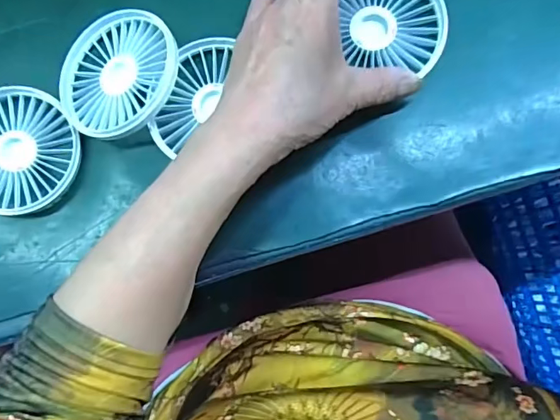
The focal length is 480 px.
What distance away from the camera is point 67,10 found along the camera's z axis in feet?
1.146

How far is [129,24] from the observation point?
32.3cm

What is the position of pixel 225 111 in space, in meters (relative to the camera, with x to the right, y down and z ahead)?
(-0.030, -0.053, 0.259)

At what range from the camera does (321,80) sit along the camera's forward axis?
0.861ft

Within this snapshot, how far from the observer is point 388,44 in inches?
12.43

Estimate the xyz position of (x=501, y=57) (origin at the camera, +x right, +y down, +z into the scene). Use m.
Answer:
(0.144, -0.099, 0.327)

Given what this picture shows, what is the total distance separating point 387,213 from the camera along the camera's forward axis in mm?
317

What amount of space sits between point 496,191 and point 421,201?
47 millimetres

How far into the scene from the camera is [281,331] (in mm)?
378

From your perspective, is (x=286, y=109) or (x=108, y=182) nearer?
(x=286, y=109)

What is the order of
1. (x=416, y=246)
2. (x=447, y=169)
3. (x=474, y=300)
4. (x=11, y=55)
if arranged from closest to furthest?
(x=447, y=169) → (x=11, y=55) → (x=474, y=300) → (x=416, y=246)

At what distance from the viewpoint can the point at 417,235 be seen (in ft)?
1.969

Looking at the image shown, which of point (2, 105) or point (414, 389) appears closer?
point (414, 389)

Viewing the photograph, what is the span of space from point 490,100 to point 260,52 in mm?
157

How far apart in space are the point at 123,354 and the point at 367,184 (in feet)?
0.607

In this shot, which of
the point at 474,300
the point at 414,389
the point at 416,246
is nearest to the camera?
the point at 414,389

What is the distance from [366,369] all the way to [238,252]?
0.110 meters

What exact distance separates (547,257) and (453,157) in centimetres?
56.3

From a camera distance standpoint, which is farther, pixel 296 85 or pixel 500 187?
pixel 500 187

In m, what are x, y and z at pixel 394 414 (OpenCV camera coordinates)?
(0.055, 0.099, 0.232)

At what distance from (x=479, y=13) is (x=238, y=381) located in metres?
0.300

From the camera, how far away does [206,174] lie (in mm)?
248

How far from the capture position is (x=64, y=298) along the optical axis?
257 millimetres
